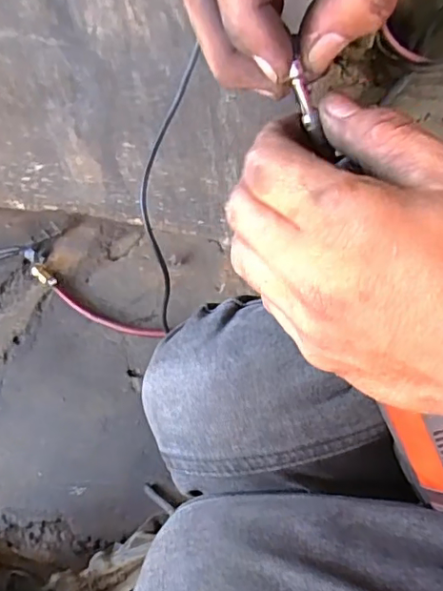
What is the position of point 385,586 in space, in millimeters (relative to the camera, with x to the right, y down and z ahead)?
(75, 133, 233)

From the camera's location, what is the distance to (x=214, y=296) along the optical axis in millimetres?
851

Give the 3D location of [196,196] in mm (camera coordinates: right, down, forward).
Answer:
(-35, -142, 842)

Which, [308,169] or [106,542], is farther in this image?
[106,542]

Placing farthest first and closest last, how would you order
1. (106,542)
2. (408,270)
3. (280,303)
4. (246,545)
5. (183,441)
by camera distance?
(106,542) > (183,441) > (246,545) > (280,303) > (408,270)

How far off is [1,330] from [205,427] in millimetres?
646

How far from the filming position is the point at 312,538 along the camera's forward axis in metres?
0.24

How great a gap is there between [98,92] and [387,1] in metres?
0.58

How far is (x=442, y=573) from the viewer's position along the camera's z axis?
234mm

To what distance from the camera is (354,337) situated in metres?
0.19

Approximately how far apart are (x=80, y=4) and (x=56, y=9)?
0.03m

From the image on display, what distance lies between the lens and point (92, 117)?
762 millimetres

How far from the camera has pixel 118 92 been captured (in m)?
0.72

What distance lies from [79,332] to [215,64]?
657 mm

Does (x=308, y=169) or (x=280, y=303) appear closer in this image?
(x=308, y=169)

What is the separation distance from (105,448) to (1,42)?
51.3 cm

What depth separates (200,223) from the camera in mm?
890

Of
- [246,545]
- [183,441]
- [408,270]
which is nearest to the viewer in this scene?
[408,270]

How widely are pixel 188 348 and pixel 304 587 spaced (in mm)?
133

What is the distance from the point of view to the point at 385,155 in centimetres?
20.3

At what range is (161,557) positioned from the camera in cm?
25.9

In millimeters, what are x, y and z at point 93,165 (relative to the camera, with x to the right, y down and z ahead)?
(-186, -185, 838)
